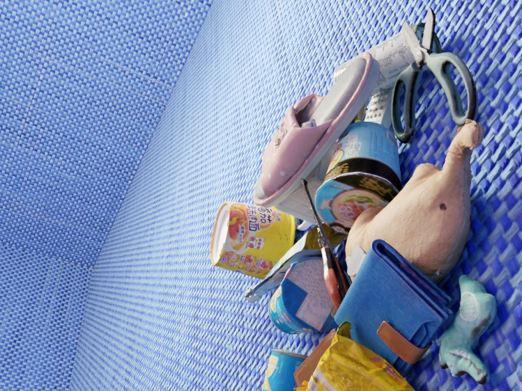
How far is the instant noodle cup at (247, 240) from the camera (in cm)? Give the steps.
Edge pixels: (213, 224), (292, 245)
True size ≈ 13.5 cm
Apparent size = sqrt((292 - 213)^2 + (245 - 224)^2) = 82 px
Focal length ≈ 640 px
Depth = focal length * true size / apparent size = 640 * 13.5 / 82 = 105.4 cm
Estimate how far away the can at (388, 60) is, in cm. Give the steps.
Edge pixels: (333, 78), (418, 24)
True size ≈ 13.4 cm
Apparent size = sqrt((418 - 333)^2 + (78 - 24)^2) = 101 px
Depth = focal length * true size / apparent size = 640 * 13.4 / 101 = 84.9 cm
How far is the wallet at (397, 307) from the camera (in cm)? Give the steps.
Edge pixels: (356, 274), (436, 340)
True size ≈ 10.5 cm
Apparent size = sqrt((436 - 356)^2 + (340 - 274)^2) = 104 px
Depth = focal length * true size / apparent size = 640 * 10.5 / 104 = 64.6 cm
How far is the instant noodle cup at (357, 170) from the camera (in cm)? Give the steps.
Edge pixels: (384, 125), (339, 232)
True size ≈ 14.5 cm
Apparent size = sqrt((384 - 339)^2 + (232 - 125)^2) = 116 px
Depth = focal length * true size / apparent size = 640 * 14.5 / 116 = 80.0 cm
